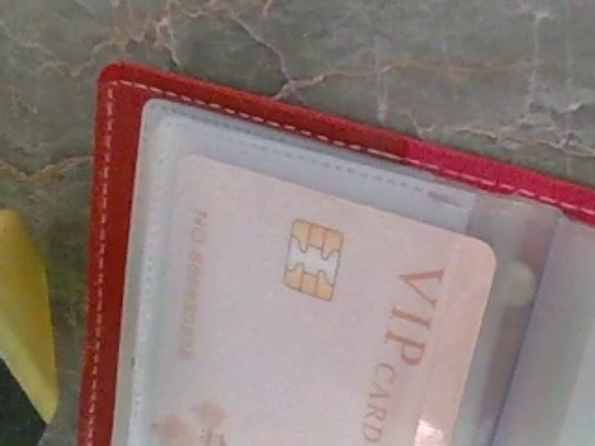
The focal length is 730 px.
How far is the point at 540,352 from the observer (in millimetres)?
104

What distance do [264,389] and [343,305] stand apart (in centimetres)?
2.3

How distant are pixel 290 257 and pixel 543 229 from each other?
0.041 m

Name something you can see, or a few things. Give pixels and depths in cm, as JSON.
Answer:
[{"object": "open card holder", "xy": [105, 305], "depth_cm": 14.7}, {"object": "credit card", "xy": [307, 378], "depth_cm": 12.2}]

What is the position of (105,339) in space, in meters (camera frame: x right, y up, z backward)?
(-0.038, -0.023, -0.148)

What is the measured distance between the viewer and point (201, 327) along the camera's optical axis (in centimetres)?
13.3

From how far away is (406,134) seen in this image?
11.2cm

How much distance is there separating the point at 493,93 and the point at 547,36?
0.011m

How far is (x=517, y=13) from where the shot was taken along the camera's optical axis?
0.100 meters

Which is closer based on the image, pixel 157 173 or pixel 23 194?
pixel 157 173

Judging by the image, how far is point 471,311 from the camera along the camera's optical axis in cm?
10.6

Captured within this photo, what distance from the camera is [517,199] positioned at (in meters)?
0.102

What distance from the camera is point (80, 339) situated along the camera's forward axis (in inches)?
6.30

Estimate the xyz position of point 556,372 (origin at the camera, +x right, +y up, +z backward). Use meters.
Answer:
(0.038, -0.022, -0.103)

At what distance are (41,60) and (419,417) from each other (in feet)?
0.330

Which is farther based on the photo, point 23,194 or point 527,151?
point 23,194

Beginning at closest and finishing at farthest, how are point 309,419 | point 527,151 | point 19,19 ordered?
point 527,151
point 309,419
point 19,19

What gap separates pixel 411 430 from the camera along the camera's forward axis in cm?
11.3
